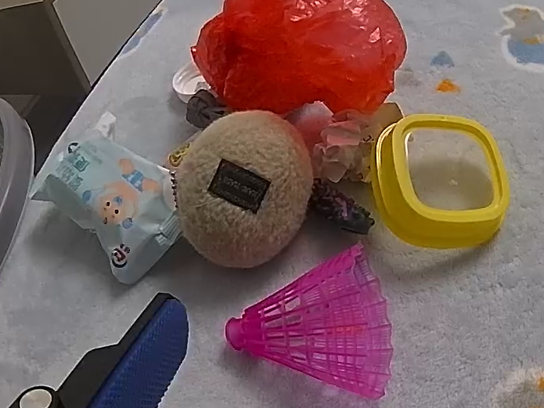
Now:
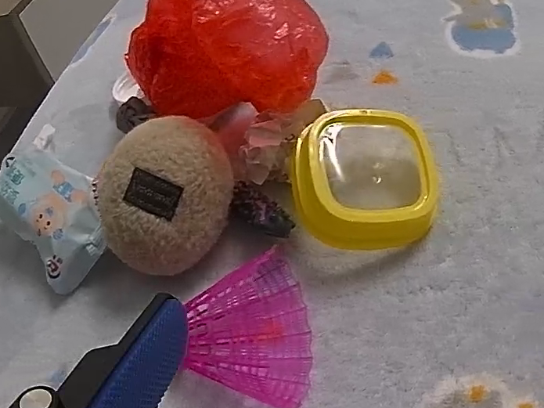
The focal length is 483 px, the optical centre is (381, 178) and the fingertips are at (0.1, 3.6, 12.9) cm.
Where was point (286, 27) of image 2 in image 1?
[378, 31]
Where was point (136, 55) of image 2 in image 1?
[208, 48]
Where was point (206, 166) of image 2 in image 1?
[292, 162]
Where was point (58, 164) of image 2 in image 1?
[127, 152]
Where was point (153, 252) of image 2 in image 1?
[236, 244]
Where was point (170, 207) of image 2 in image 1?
[256, 200]
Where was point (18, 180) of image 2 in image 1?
[82, 167]
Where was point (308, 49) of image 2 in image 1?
[395, 55]
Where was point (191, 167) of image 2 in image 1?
[278, 162]
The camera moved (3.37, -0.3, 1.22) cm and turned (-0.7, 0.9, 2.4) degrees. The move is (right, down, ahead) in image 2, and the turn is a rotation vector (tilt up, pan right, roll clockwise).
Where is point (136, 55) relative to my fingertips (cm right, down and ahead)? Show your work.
Match in image 1: (208, 48)
Lens distortion: too large to triangulate
Depth by eye: about 24.6 cm
Right of the camera: about -14.1 cm
Down from the camera: about -7.1 cm
Offset = (right, down, depth) - fingertips = (-14.1, -7.1, 24.6) - (0.1, 3.6, 12.9) = (-14.2, -10.7, 11.7) cm
If I closed now, would that point be between the fingertips? no
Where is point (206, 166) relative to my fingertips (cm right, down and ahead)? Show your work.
Match in image 1: (292, 162)
Lens distortion: too large to triangulate
Depth by eye: about 20.7 cm
Right of the camera: about -7.9 cm
Down from the camera: about -0.5 cm
Offset = (right, down, depth) - fingertips = (-7.9, -0.5, 20.7) - (0.1, 3.6, 12.9) = (-8.0, -4.1, 7.8) cm
If I closed now, would that point be between the fingertips? no
